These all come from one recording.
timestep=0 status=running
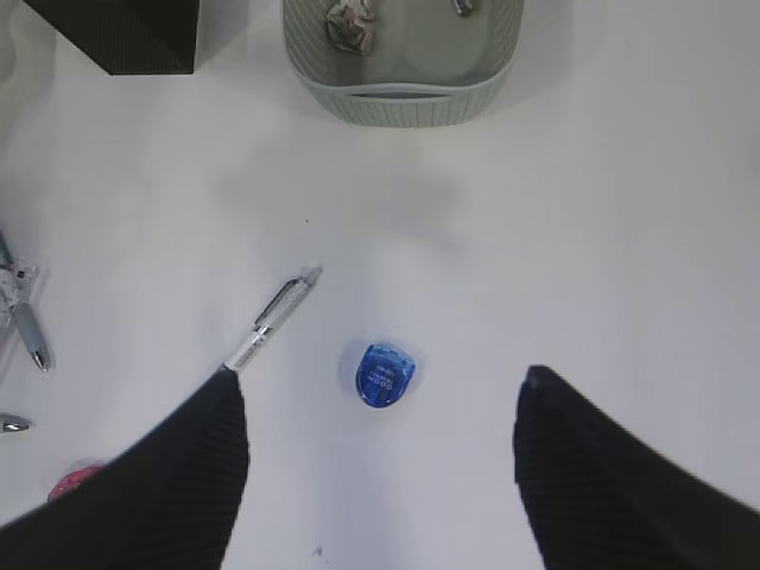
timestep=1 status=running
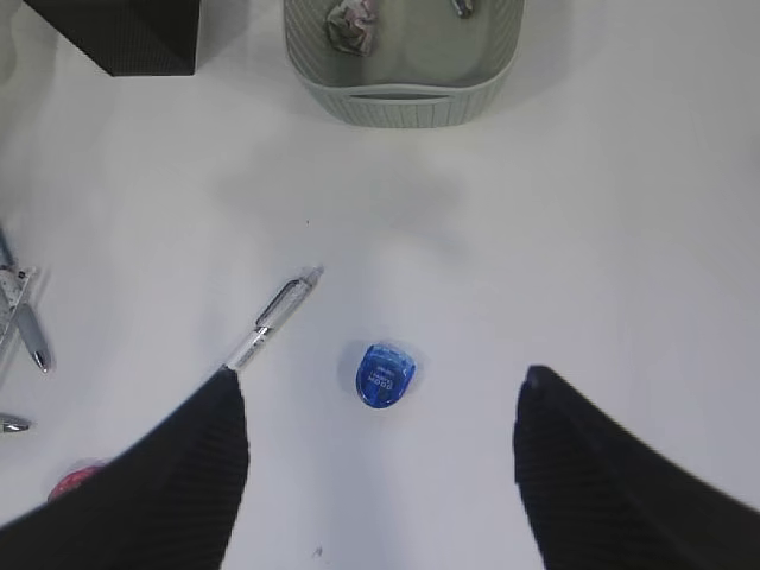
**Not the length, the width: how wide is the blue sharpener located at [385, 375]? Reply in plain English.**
My estimate is 0.037 m.

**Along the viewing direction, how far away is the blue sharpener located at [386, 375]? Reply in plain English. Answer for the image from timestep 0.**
Depth: 0.400 m.

